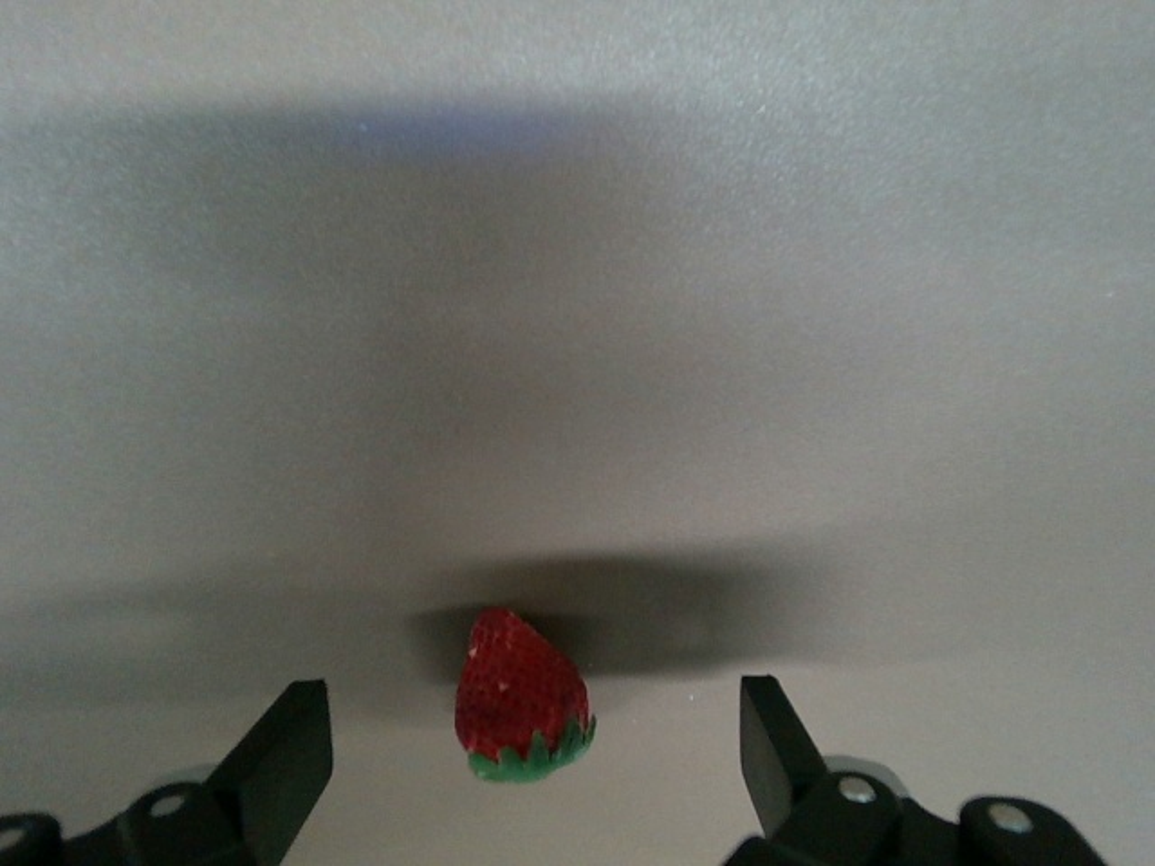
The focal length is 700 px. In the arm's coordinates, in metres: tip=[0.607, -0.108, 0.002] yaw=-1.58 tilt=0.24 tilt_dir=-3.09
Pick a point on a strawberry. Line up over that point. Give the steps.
Strawberry: at (527, 722)
Where the gripper would land: (536, 689)
Gap right in the picture ≈ -0.002 m
Gap up in the picture ≈ 0.000 m
Picture right, in the arm's axes = (cos(yaw), sin(yaw)) = (cos(-1.58), sin(-1.58)) = (-0.009, -1.000)
Picture up, in the arm's axes = (-sin(yaw), cos(yaw)) = (1.000, -0.009)
Move = gap right × picture right + gap up × picture up = -0.002 × (-0.009, -1.000) + 0.000 × (1.000, -0.009) = (0.000, 0.002) m
Target = tip + move = (0.607, -0.108) + (0.000, 0.002) = (0.607, -0.106) m
Distance to move = √(0.000² + 0.002²) = 0.002 m
Lined up before moving (within 0.02 m)? 0.002 < 0.02, so yes
